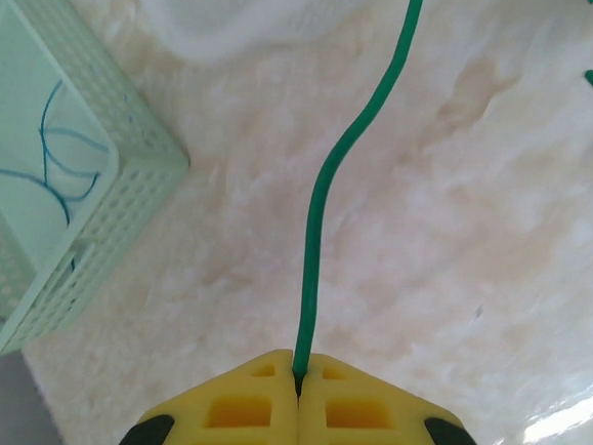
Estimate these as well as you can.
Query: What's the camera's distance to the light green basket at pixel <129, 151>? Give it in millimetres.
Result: 262 millimetres
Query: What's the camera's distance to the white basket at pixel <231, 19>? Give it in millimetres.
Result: 301 millimetres
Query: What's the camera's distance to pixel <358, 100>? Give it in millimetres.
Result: 261 millimetres
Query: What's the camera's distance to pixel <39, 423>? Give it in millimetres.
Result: 476 millimetres
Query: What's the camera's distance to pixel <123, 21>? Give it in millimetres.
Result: 355 millimetres
